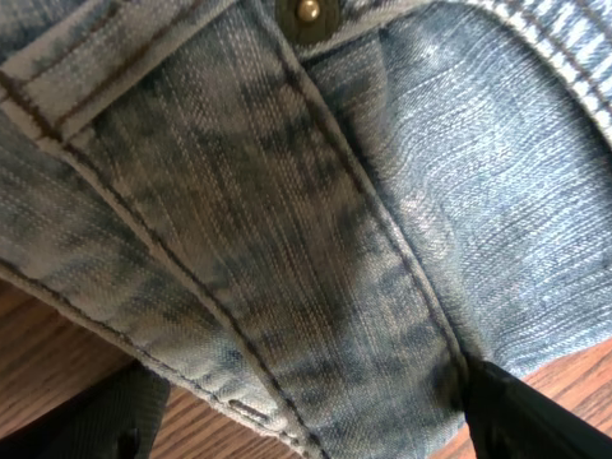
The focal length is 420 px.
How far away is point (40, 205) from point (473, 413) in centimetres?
9.7

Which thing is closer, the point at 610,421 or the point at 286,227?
the point at 286,227

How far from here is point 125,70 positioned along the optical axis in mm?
65

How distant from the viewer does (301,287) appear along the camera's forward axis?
0.082 m

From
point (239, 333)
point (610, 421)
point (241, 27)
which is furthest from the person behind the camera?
point (610, 421)

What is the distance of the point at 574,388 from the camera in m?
0.121

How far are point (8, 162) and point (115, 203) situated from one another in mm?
18

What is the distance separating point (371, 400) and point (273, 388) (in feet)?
0.073

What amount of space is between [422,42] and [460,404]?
0.265 feet

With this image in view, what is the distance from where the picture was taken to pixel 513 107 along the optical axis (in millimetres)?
78

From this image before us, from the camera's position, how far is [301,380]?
0.293 ft

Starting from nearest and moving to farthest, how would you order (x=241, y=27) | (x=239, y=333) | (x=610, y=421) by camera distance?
(x=241, y=27) < (x=239, y=333) < (x=610, y=421)

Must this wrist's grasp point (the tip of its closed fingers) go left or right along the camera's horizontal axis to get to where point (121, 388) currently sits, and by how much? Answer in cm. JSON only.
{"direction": "left", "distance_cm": 3.6}

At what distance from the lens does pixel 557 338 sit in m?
0.098

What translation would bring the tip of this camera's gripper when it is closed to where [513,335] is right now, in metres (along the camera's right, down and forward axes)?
(0.048, -0.009, 0.002)

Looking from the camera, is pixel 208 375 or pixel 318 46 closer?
pixel 318 46

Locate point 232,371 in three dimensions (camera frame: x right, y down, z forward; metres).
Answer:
(-0.016, 0.031, 0.091)

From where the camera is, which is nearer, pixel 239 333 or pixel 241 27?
pixel 241 27

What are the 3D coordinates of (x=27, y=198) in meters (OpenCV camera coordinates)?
(-0.048, -0.005, 0.072)

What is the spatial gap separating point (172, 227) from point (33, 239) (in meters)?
0.025

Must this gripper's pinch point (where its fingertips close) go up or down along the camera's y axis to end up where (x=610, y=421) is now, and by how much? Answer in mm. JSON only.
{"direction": "down", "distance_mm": 29}

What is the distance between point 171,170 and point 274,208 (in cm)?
1.9

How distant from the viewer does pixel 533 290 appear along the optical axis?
9.4 cm

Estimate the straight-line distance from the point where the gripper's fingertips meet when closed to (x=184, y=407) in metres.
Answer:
0.032

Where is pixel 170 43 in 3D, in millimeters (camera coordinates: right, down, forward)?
(-21, -29, 64)

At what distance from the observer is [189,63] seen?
0.216 feet

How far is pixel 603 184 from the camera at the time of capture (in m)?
0.085
